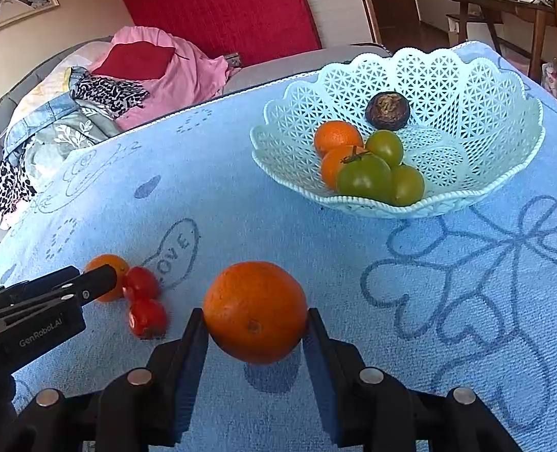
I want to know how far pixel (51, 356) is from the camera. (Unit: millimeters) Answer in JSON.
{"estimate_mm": 193}
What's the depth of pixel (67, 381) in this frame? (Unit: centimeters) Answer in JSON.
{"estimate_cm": 17.4}
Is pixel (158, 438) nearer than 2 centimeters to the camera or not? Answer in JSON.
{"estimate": false}
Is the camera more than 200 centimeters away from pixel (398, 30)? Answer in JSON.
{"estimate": true}
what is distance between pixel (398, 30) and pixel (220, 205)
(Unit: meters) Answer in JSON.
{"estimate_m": 4.749}
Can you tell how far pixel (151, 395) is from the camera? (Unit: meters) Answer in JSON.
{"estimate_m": 0.067}
